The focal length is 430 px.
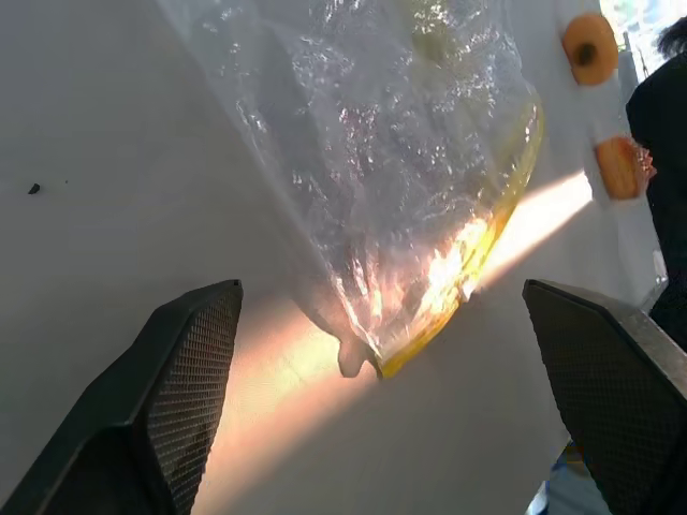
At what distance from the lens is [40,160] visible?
90 millimetres

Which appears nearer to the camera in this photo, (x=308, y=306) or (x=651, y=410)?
(x=651, y=410)

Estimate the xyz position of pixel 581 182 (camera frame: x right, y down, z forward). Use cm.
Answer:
(23.3, -7.7, 41.4)

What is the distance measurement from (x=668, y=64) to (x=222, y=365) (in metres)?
0.97

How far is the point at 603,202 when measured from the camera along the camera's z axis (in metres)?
0.47

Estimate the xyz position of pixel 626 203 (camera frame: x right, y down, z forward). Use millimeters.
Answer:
(373, -76, 556)

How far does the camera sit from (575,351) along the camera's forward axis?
80mm

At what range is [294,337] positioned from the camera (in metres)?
0.13

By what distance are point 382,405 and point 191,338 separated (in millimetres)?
91

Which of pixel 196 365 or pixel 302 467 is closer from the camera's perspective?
pixel 196 365

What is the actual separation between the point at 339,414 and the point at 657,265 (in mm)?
670

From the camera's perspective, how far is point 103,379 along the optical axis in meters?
0.06

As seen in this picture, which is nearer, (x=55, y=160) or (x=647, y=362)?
(x=647, y=362)

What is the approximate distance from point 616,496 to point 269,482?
3.13 inches

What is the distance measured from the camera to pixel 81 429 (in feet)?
0.18

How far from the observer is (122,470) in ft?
0.19

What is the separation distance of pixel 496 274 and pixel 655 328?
0.478 ft

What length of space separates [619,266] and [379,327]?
16.48 inches

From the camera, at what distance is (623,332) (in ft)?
0.22

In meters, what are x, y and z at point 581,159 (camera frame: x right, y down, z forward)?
(0.247, -0.106, 0.438)

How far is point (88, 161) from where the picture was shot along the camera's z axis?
9.6 centimetres

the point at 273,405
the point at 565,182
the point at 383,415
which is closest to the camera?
the point at 273,405

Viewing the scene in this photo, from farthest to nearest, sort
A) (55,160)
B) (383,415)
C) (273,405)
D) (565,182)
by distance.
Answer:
(565,182)
(383,415)
(273,405)
(55,160)
